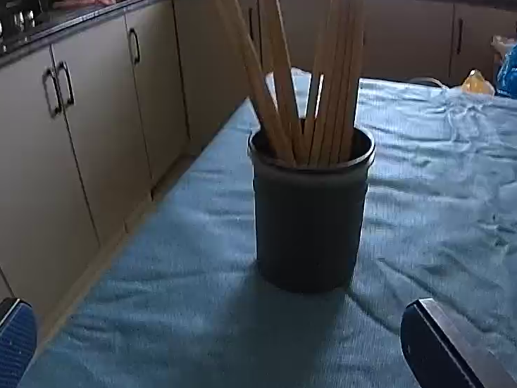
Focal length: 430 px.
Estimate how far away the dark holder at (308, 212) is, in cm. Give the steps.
Actual size ≈ 7.1 cm
Opposite edges: (256, 212), (363, 210)
Size in pixels = √((363 − 256)² + (212 − 210)²) = 107 px
Depth = focal length × actual size ÷ size in pixels = 430 × 7.1 ÷ 107 = 28.5 cm
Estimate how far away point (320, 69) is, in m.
0.300
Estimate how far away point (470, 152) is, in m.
0.450
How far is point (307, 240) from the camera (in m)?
0.272
